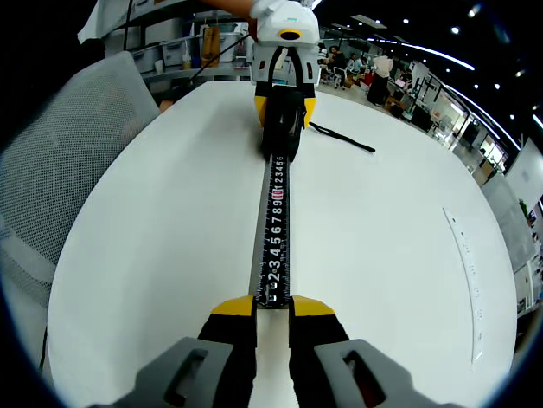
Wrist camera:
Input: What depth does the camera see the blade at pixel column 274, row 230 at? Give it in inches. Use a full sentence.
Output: Relative to the camera, the blade at pixel column 274, row 230 sits at a depth of 6.1 inches.
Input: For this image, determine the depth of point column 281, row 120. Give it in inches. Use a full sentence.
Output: The distance from the camera to point column 281, row 120 is 7.7 inches.
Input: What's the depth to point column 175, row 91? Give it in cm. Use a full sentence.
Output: Point column 175, row 91 has a depth from the camera of 128.1 centimeters.
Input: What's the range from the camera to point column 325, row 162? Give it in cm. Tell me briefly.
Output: The depth of point column 325, row 162 is 24.6 centimeters.
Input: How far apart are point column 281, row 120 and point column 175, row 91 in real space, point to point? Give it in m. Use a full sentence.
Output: The direct distance between point column 281, row 120 and point column 175, row 91 works out to 1.696 meters.
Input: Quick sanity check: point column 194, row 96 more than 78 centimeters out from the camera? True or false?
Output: False.
